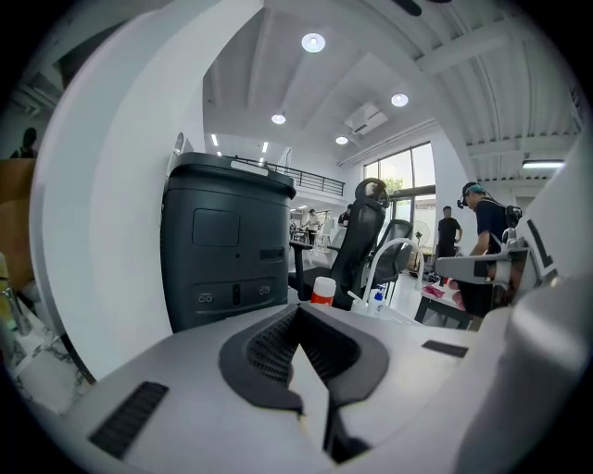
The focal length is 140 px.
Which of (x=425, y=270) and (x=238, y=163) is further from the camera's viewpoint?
(x=425, y=270)

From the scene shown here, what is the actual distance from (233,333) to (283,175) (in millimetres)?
519

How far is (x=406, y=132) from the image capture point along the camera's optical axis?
10.020 feet

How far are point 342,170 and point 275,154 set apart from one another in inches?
123.04

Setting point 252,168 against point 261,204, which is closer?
point 252,168

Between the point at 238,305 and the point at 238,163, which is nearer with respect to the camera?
the point at 238,163

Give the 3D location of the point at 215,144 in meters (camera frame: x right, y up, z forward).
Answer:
(-3.101, 3.597, 4.381)

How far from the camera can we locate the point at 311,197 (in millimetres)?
5525

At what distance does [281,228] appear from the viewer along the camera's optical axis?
586mm

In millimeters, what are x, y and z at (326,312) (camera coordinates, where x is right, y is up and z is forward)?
(22, -53, 92)

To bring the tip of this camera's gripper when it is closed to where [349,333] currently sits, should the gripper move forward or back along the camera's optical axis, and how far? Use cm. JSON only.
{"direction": "back", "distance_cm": 4.5}

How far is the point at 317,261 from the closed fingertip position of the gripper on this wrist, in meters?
1.55

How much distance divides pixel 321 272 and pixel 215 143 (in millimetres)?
6037

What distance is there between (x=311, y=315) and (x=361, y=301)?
43.2 cm

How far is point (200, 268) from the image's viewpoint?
1.339 ft

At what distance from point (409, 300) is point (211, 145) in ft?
23.91

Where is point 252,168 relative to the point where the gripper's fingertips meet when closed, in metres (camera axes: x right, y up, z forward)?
(-0.149, 0.280, 0.305)

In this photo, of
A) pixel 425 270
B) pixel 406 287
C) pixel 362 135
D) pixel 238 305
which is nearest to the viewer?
pixel 238 305

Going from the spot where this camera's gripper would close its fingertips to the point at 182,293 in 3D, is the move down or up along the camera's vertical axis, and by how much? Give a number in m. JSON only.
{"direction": "down", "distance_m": 0.136}

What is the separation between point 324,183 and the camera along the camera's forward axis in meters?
5.79

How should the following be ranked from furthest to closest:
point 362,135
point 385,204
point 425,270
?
point 362,135
point 425,270
point 385,204

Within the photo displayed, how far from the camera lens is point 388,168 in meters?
4.44

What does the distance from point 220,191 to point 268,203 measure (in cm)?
18.3

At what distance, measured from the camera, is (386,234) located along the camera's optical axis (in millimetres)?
968

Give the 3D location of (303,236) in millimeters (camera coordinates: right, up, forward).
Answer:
(250, 54, 4801)

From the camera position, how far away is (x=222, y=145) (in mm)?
4487

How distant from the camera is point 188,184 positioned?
1.195ft
